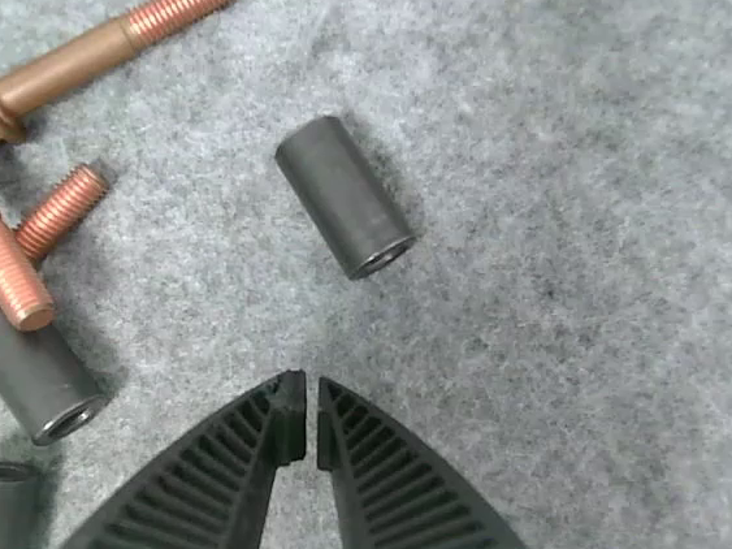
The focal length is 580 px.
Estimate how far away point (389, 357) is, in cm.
13.9
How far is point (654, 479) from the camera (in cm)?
13.1
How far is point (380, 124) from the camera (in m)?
0.145
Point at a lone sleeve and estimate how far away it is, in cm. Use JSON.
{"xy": [345, 197], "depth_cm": 12.8}
